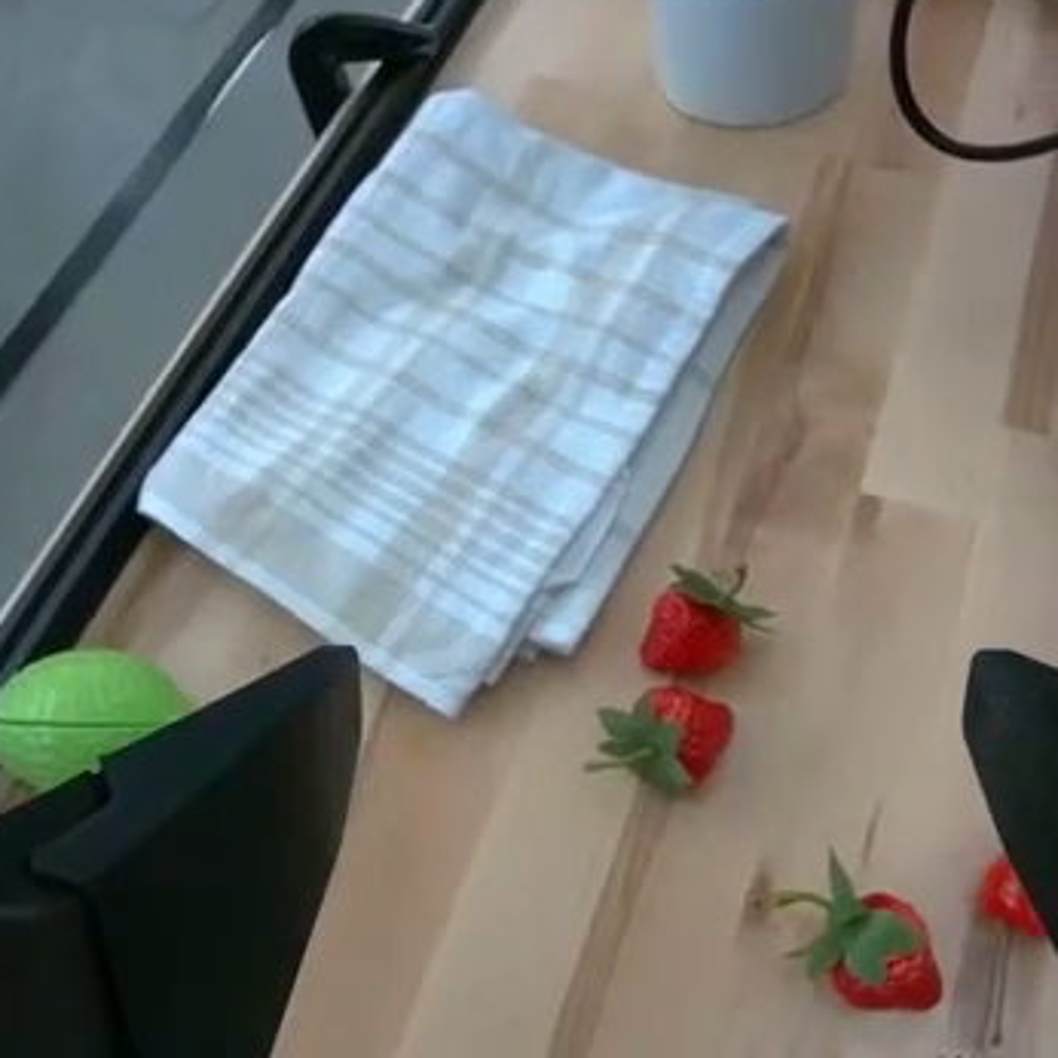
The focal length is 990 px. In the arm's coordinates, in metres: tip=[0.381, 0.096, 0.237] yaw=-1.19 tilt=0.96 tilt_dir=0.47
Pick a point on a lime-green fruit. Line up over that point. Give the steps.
Lime-green fruit: pixel (81, 717)
Where the gripper would land: (709, 1029)
Gap right in the picture ≈ -0.206 m
Gap up in the picture ≈ 0.092 m
Picture right, in the arm's axes = (cos(yaw), sin(yaw)) = (cos(-1.19), sin(-1.19)) = (0.372, -0.928)
Picture up, in the arm's axes = (-sin(yaw), cos(yaw)) = (0.928, 0.372)
Move = gap right * picture right + gap up * picture up = -0.206 * (0.372, -0.928) + 0.092 * (0.928, 0.372) = (0.009, 0.225) m
Goal = tip + move = (0.381, 0.096) + (0.009, 0.225) = (0.390, 0.321) m
Distance to move = sqrt(0.009^2 + 0.225^2) = 0.225 m
Lined up already (within 0.02 m)? 0.225 >= 0.02, so no
